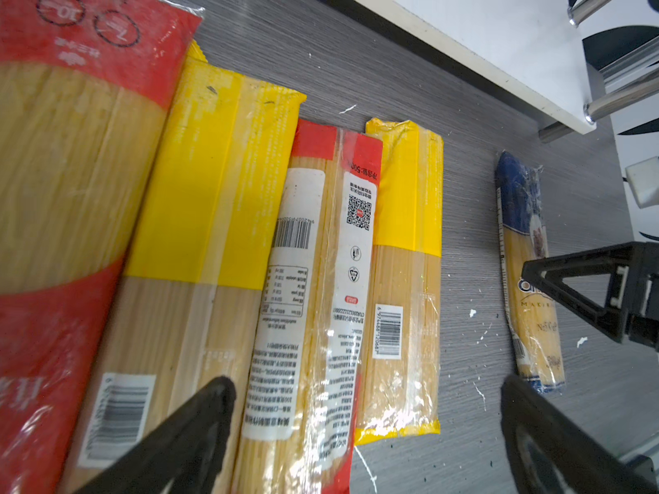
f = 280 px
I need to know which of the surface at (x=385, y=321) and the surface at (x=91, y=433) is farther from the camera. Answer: The surface at (x=385, y=321)
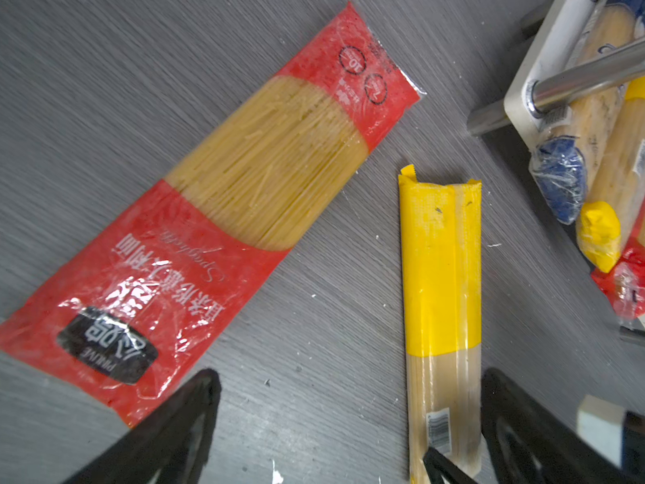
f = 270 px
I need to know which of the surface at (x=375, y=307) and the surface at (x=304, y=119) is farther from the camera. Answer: The surface at (x=375, y=307)
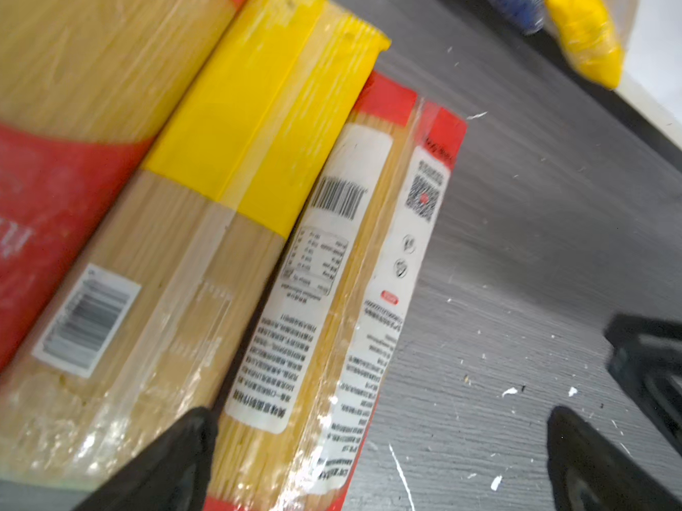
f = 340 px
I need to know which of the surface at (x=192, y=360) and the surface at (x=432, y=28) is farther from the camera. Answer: The surface at (x=432, y=28)
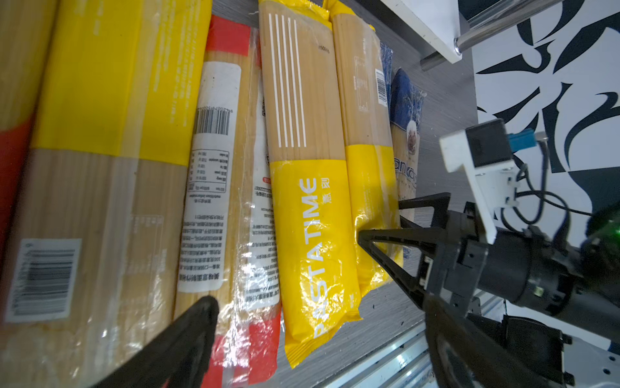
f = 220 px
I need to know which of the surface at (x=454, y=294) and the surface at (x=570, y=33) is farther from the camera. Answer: The surface at (x=570, y=33)
